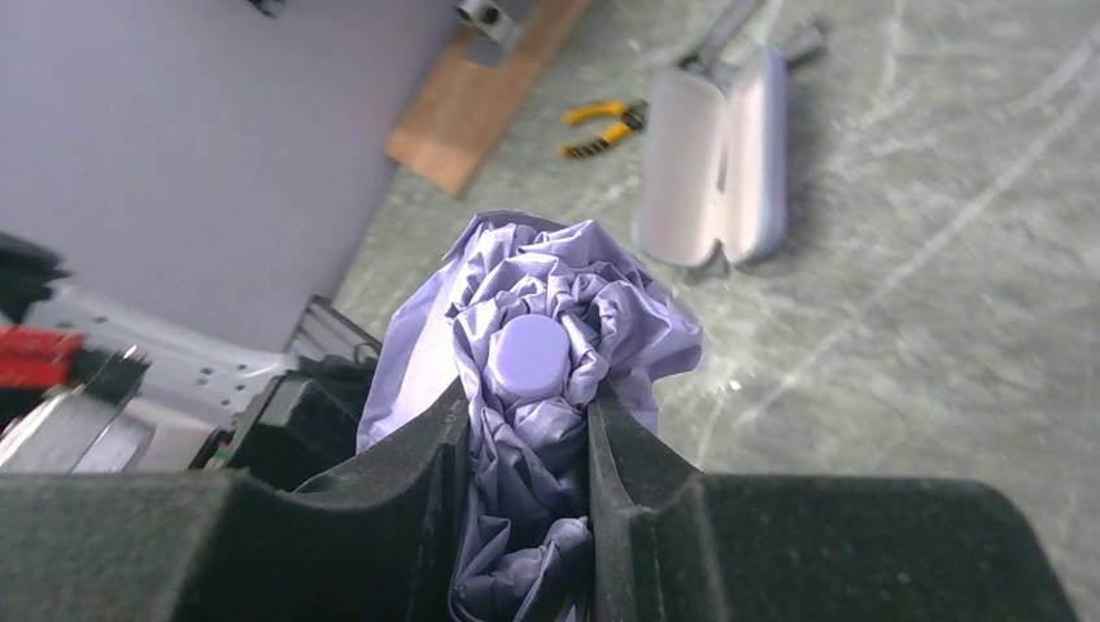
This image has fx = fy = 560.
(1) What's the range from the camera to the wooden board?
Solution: 29.6 inches
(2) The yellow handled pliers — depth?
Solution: 22.5 inches
